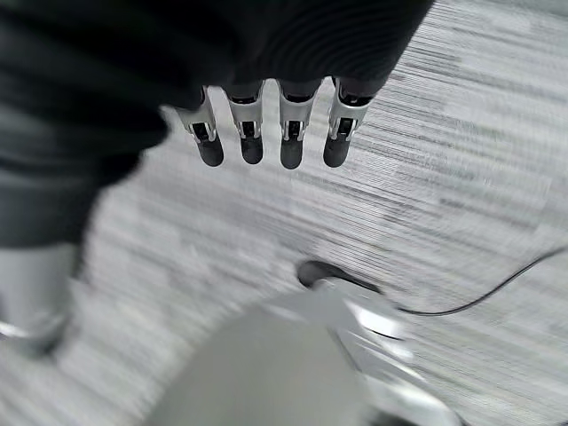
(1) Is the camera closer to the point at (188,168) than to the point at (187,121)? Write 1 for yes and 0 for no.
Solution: 0
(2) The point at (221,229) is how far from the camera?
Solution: 0.687 m.
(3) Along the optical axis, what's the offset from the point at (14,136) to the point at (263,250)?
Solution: 0.577 m.
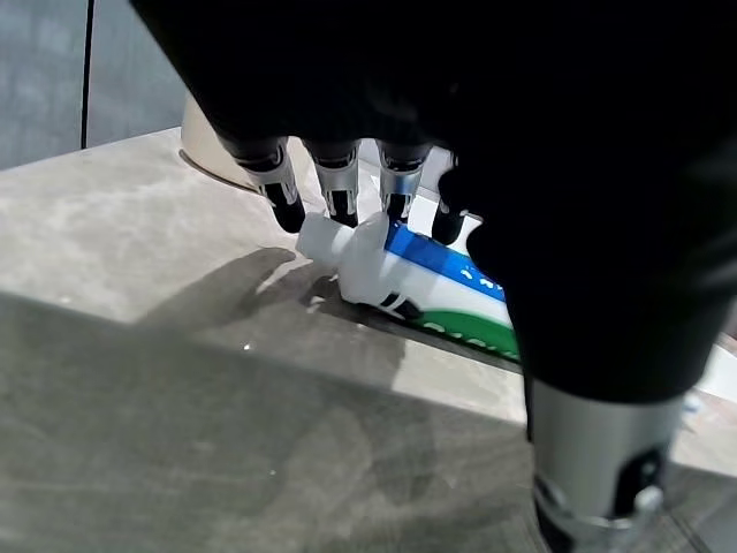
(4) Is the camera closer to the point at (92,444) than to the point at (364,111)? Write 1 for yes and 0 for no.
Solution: 0
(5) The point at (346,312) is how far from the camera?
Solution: 0.154 m.
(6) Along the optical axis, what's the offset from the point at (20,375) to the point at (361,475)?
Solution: 0.038 m.
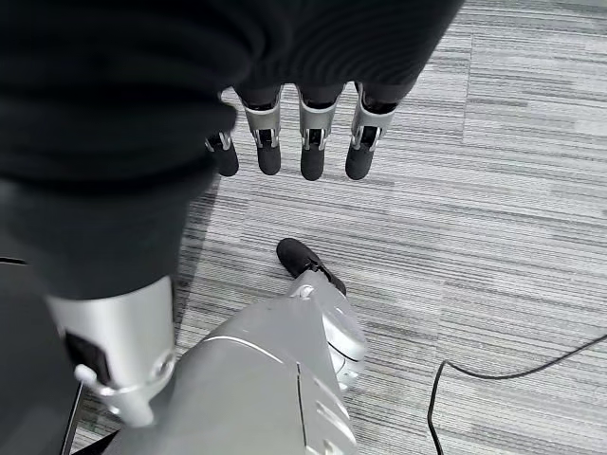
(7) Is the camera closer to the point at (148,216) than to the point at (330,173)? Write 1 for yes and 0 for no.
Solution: 1
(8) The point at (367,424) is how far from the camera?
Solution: 0.581 m.
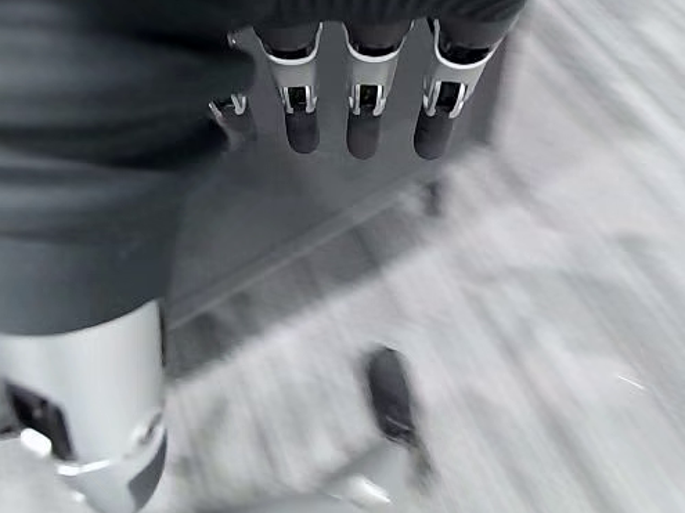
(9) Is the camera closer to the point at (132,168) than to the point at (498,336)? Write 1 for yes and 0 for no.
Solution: 1
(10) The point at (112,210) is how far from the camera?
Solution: 0.063 m.
